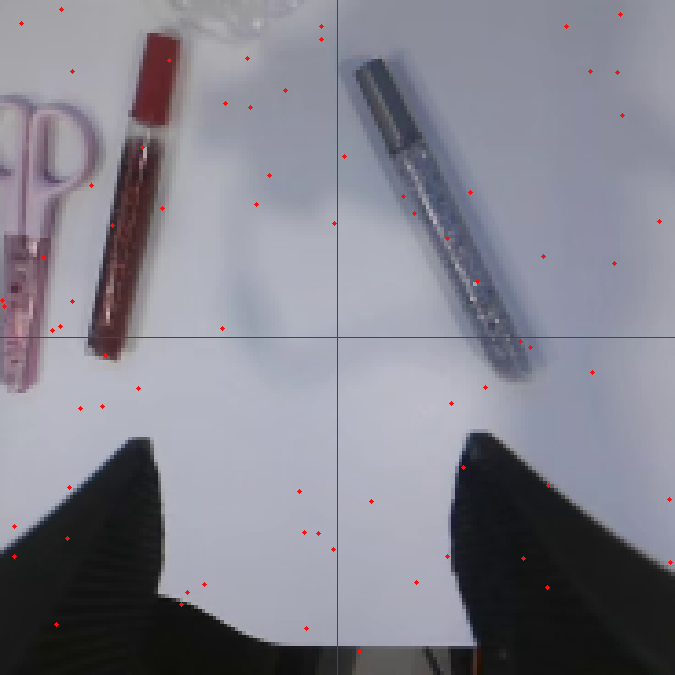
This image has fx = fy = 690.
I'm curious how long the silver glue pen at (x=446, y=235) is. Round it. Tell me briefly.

Probably 13 cm.

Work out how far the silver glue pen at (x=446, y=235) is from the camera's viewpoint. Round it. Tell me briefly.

Approximately 25 cm.

